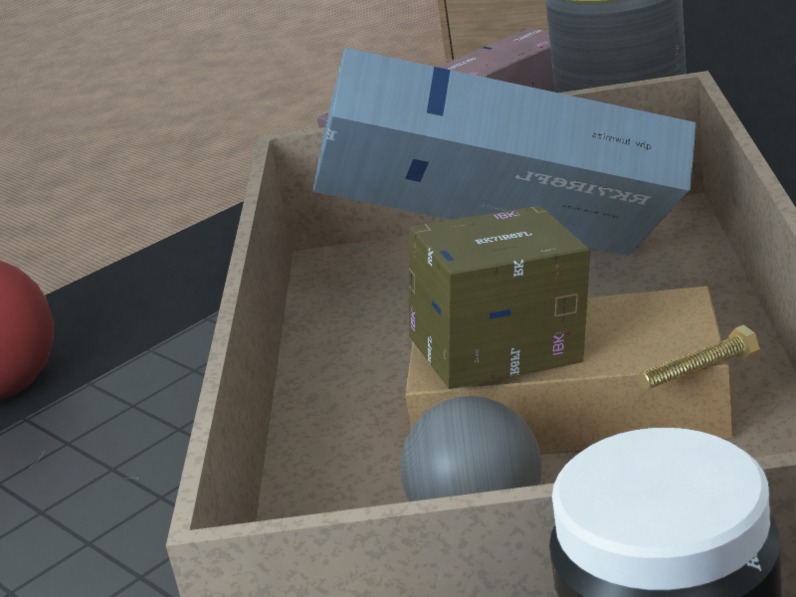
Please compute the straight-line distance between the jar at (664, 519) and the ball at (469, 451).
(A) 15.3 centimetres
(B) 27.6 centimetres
A

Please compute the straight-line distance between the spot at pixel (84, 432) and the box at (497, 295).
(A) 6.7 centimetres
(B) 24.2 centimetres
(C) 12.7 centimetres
B

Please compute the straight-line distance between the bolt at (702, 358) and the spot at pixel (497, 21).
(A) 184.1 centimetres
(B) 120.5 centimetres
A

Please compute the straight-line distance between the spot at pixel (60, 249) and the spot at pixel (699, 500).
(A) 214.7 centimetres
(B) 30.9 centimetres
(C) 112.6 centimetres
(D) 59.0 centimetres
A

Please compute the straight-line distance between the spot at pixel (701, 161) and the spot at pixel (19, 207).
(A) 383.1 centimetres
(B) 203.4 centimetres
B

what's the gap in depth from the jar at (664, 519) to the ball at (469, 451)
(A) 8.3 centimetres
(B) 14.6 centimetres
B

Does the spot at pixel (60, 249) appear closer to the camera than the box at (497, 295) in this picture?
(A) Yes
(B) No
B

